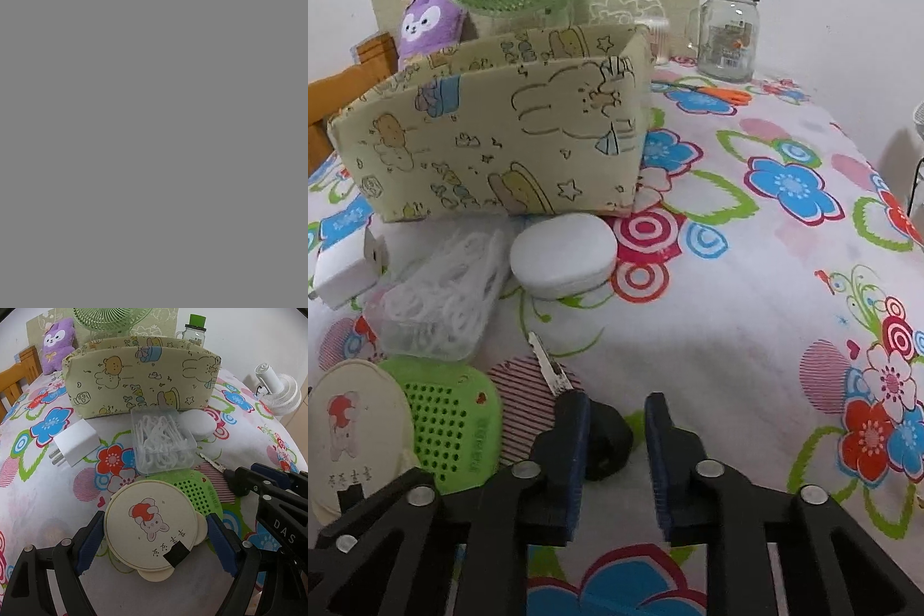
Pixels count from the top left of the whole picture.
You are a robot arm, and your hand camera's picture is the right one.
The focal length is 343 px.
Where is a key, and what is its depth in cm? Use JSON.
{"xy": [609, 437], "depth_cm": 12.0}
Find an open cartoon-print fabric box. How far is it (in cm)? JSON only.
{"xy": [505, 142], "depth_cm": 15.6}
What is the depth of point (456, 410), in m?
0.132
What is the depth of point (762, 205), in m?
0.209
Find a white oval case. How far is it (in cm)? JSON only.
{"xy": [564, 254], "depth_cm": 16.7}
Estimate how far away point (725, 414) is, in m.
0.136
